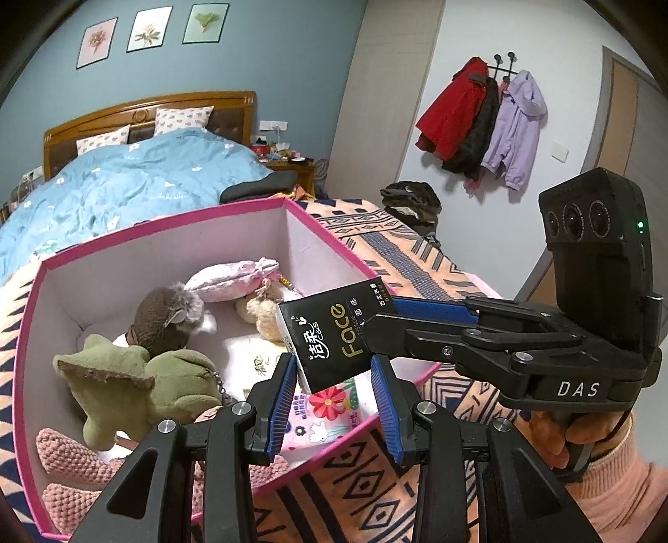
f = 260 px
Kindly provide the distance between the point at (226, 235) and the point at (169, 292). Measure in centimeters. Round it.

9

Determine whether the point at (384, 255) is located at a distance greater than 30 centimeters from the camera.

yes

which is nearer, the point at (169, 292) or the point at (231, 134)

point at (169, 292)

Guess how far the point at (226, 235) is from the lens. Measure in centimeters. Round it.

25

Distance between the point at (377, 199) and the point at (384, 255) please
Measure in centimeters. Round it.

163

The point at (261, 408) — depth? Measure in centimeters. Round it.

8

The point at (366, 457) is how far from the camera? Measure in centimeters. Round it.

18

